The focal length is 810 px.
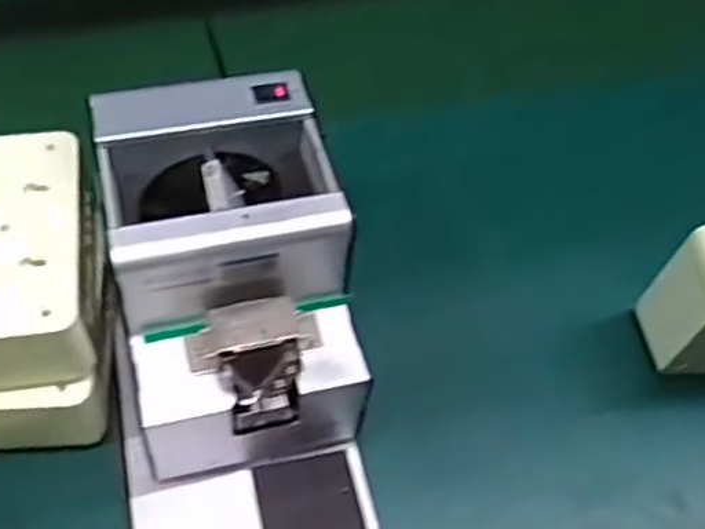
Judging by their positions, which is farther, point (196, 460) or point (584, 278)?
point (584, 278)

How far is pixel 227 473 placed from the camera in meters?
0.487

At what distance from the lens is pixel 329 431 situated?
0.502 metres

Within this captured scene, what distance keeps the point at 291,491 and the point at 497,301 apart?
229 millimetres

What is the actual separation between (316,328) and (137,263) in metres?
0.109

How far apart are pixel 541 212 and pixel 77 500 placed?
36.5cm

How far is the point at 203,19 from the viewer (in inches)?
28.51

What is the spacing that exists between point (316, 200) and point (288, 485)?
0.180 metres

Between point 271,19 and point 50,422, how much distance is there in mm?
402

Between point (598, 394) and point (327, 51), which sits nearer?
point (598, 394)

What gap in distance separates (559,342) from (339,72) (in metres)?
0.288

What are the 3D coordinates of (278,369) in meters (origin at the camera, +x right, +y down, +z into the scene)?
(-0.039, 0.056, 0.429)

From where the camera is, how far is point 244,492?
47.7 cm

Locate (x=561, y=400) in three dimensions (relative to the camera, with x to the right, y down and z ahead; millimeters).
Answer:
(152, 99, 602)

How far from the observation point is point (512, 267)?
61.4 cm

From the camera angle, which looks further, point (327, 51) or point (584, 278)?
point (327, 51)

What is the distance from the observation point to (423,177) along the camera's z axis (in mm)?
655

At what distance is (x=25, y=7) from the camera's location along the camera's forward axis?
2.322 ft

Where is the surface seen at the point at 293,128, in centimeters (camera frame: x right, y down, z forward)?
(-3.4, -7.9, 47.3)

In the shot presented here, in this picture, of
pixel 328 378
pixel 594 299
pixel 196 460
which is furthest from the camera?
pixel 594 299

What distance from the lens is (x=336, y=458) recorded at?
49.6 centimetres

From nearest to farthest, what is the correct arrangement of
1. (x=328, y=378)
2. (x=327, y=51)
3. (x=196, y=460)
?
(x=328, y=378) < (x=196, y=460) < (x=327, y=51)

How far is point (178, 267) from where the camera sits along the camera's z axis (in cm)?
41.0
